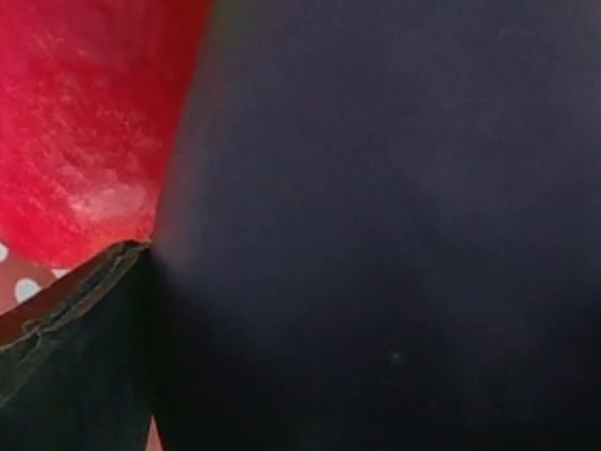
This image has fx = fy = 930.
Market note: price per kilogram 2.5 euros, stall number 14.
<question>From the camera, how far is point x=435, y=447 in cm? Return JSON.</question>
<answer>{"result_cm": 10.9}</answer>
<question>Between point x=170, y=231 and point x=97, y=165, which is further from where the shot was taken? Return JSON.</question>
<answer>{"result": "point x=97, y=165"}</answer>
<question>Find the depth of point x=300, y=114. (in cm) Return JSON.</question>
<answer>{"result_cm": 11.3}</answer>
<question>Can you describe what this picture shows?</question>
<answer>A blurry close-up in which a large, smooth dark object fills most of the view, with a shiny red rounded object at the upper left and a bit of white-dotted surface at the left edge.</answer>
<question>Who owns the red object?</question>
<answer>Can't tell from the photo.</answer>
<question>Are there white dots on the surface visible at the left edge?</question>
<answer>Yes, there are.</answer>
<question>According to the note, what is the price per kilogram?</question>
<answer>2.5 euros</answer>
<question>quick q: the crowded red apple at pixel x=52, y=78 under 8 centimeters from the cam? Return JSON.</question>
<answer>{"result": false}</answer>
